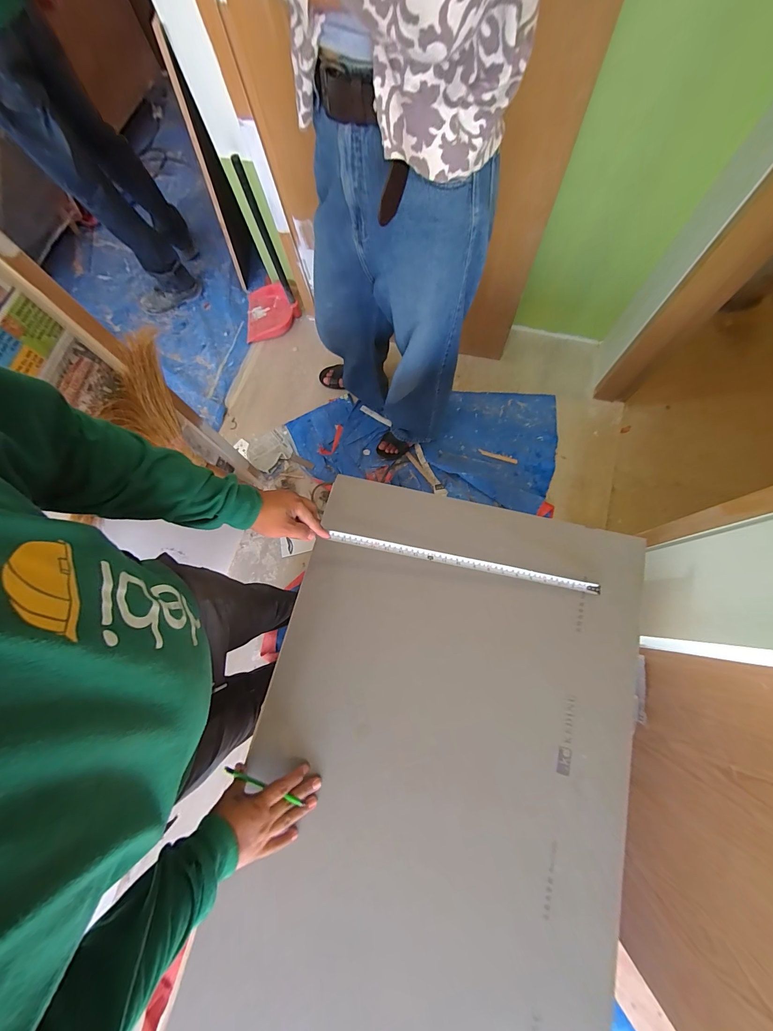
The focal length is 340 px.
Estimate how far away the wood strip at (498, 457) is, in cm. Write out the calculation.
Opposite edges: (478, 451), (518, 462)
Real size ≈ 16.3 cm
Size in pixels = √((518 - 478)² + (462 - 451)²) = 41 px
Depth = focal length · real size / size in pixels = 340 · 16.3 / 41 = 135.2 cm
